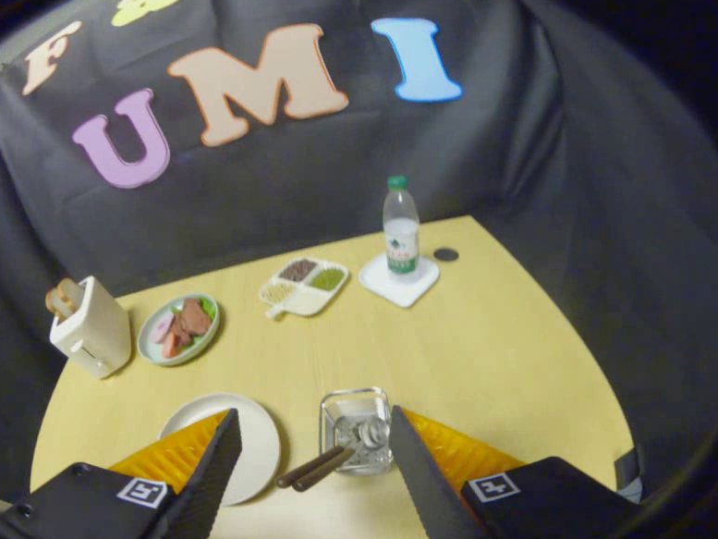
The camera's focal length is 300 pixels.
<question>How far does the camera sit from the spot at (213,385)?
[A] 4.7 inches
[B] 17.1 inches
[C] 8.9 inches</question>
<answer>[B] 17.1 inches</answer>
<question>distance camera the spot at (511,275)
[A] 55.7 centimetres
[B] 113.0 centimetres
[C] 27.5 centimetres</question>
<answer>[A] 55.7 centimetres</answer>
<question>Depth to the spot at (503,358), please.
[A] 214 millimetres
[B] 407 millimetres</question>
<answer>[B] 407 millimetres</answer>
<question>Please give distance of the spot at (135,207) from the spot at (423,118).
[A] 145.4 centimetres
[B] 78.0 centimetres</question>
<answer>[B] 78.0 centimetres</answer>
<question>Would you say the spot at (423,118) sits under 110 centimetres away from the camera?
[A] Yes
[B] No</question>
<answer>[A] Yes</answer>
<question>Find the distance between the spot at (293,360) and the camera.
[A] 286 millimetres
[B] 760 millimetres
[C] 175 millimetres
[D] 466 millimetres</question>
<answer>[D] 466 millimetres</answer>
